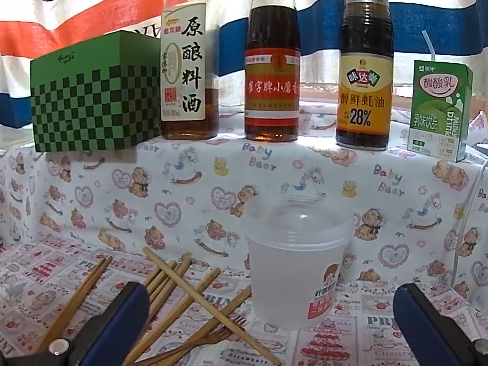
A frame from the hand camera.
the translucent plastic cup real width ... 0.076 metres.
farther one between the small fork and the green drink carton ... The green drink carton.
distance from camera to the translucent plastic cup ... 0.211 metres.
